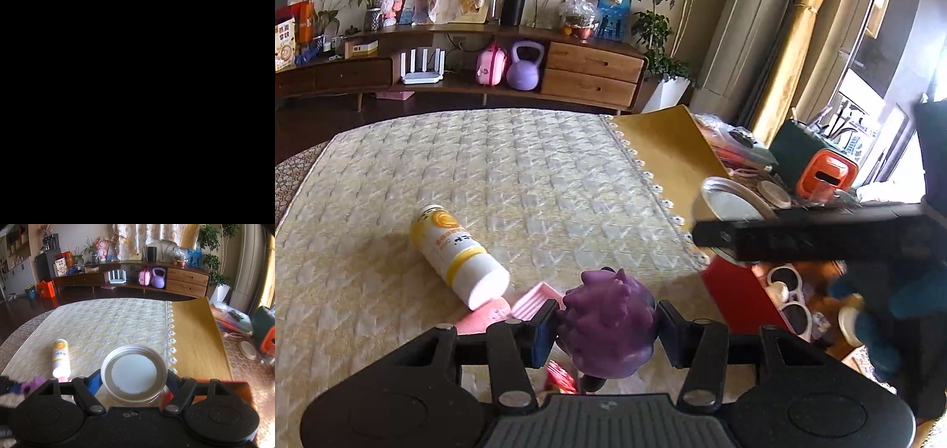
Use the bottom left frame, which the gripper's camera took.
Depth of the point at (150, 371) from the viewer? (in cm) Just the number.
13.1
What distance separates the point at (185, 292) from the camera? (in cm) Just the number.
138.9
More than 80 centimeters between the camera and the yellow board at (194, 336)? (Y/N)
N
Which one is deeper in the image, the silver lid at (134, 370) or the point at (60, 272)?
point at (60, 272)
Which of the point at (53, 323) and the bottle at (61, 358) is at the front, depth-wise?
bottle at (61, 358)
What's the camera's distance to the point at (120, 441)? (in cm) Just the number.
3.8
In this picture, how far from the camera is the point at (73, 278)? (in cm) Just the number.
169.6
